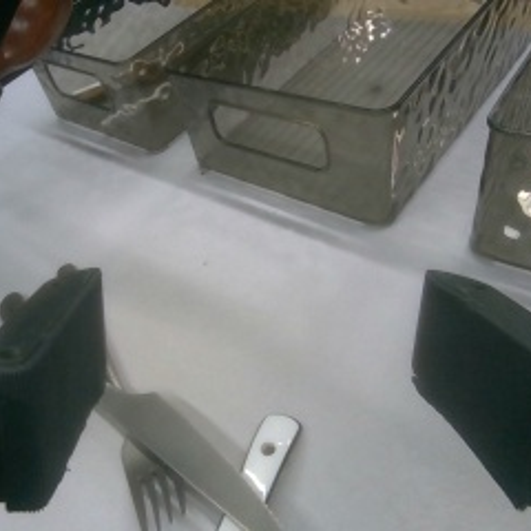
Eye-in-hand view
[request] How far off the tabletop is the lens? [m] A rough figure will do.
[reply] 0.21 m
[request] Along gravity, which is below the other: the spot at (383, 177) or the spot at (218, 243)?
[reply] The spot at (218, 243)
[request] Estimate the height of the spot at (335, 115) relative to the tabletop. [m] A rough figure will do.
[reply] 0.07 m
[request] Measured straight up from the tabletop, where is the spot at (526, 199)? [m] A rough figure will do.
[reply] 0.05 m
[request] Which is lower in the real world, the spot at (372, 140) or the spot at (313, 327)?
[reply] The spot at (313, 327)
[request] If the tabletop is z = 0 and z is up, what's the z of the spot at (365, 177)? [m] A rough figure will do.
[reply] 0.04 m
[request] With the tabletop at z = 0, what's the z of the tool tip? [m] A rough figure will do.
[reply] 0.12 m
